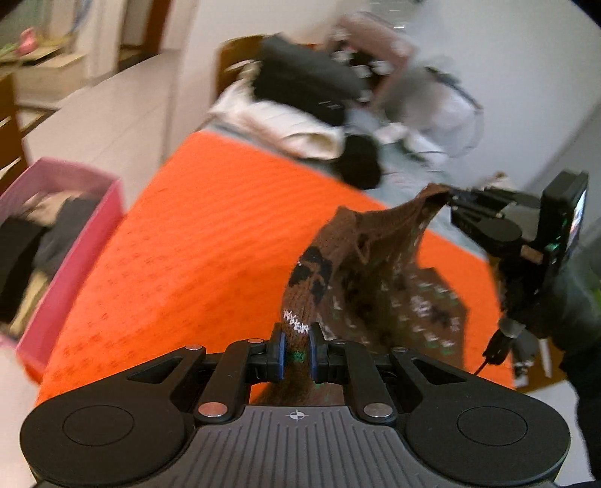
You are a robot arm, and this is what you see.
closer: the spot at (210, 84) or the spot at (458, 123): the spot at (458, 123)
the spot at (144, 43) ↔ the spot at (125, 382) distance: 385.1 centimetres
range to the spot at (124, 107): 161.2 centimetres
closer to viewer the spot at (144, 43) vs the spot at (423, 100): the spot at (423, 100)
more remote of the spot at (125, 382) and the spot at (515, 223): the spot at (515, 223)
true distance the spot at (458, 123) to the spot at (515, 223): 69.1 centimetres
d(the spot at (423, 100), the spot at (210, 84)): 90.6 centimetres
